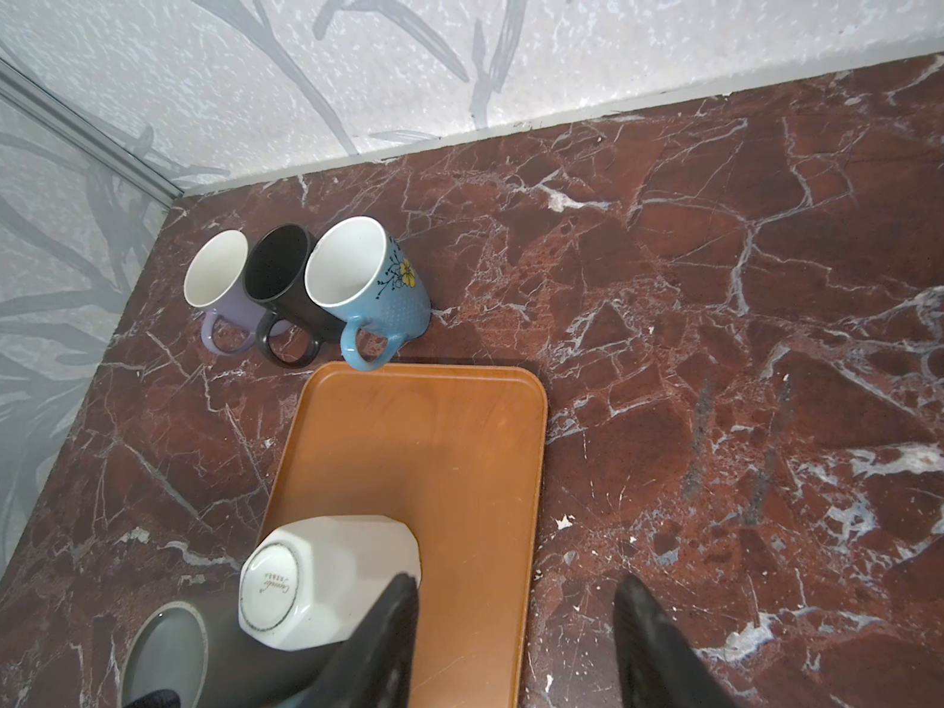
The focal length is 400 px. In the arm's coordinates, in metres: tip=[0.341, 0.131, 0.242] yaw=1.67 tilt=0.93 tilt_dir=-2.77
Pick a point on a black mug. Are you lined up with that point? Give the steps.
Black mug: pixel (275, 265)
Spot straight below the gripper: (613, 564)
Gap right in the picture ≈ -0.302 m
Gap up in the picture ≈ 0.264 m
Picture right, in the arm's axes = (cos(yaw), sin(yaw)) = (cos(1.67), sin(1.67)) = (-0.099, 0.995)
Picture up, in the arm's axes = (-sin(yaw), cos(yaw)) = (-0.995, -0.099)
Move = gap right × picture right + gap up × picture up = -0.302 × (-0.099, 0.995) + 0.264 × (-0.995, -0.099) = (-0.233, -0.327) m
New position = tip + move = (0.341, 0.131) + (-0.233, -0.327) = (0.108, -0.196) m
Distance to move = √((-0.233)² + (-0.327)²) = 0.402 m
Lined up (within 0.02 m)? 0.402 ≥ 0.02, so no
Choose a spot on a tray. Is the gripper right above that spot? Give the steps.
Tray: pixel (414, 442)
Spot straight below the gripper: (613, 564)
Gap right in the picture ≈ -0.170 m
Gap up in the picture ≈ 0.096 m
Picture right, in the arm's axes = (cos(yaw), sin(yaw)) = (cos(1.67), sin(1.67)) = (-0.099, 0.995)
Picture up, in the arm's axes = (-sin(yaw), cos(yaw)) = (-0.995, -0.099)
Move = gap right × picture right + gap up × picture up = -0.170 × (-0.099, 0.995) + 0.096 × (-0.995, -0.099) = (-0.079, -0.179) m
New position = tip + move = (0.341, 0.131) + (-0.079, -0.179) = (0.262, -0.048) m
Distance to move = √((-0.079)² + (-0.179)²) = 0.196 m
Lined up (within 0.02 m)? 0.196 ≥ 0.02, so no
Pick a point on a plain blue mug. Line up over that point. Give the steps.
Plain blue mug: pixel (387, 288)
Spot straight below the gripper: (613, 564)
Gap right in the picture ≈ -0.152 m
Gap up in the picture ≈ 0.197 m
Picture right, in the arm's axes = (cos(yaw), sin(yaw)) = (cos(1.67), sin(1.67)) = (-0.099, 0.995)
Picture up, in the arm's axes = (-sin(yaw), cos(yaw)) = (-0.995, -0.099)
Move = gap right × picture right + gap up × picture up = -0.152 × (-0.099, 0.995) + 0.197 × (-0.995, -0.099) = (-0.181, -0.171) m
New position = tip + move = (0.341, 0.131) + (-0.181, -0.171) = (0.160, -0.040) m
Distance to move = √((-0.181)² + (-0.171)²) = 0.249 m
Already lined up (within 0.02 m)? 0.249 ≥ 0.02, so no
